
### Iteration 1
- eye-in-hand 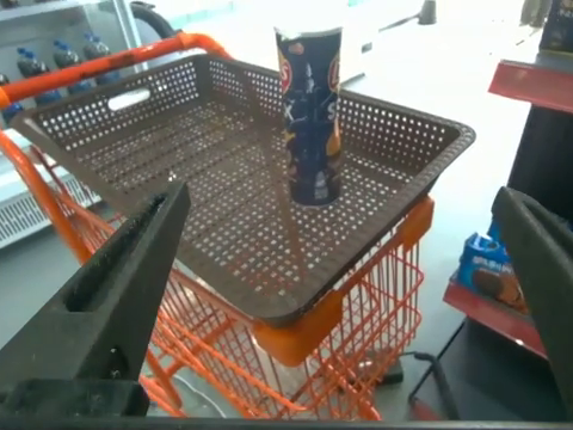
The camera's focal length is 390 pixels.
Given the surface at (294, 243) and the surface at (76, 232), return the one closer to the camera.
the surface at (294, 243)
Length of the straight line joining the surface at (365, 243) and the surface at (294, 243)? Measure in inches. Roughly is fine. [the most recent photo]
5in

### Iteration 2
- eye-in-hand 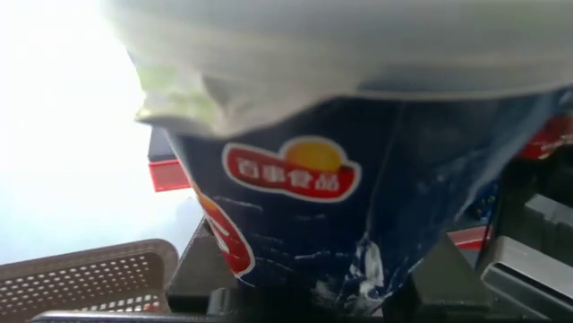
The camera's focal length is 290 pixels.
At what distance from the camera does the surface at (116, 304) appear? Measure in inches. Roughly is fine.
15in
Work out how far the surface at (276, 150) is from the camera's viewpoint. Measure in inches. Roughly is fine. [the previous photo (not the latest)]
23in
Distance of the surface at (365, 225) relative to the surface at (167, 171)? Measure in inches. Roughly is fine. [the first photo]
13in
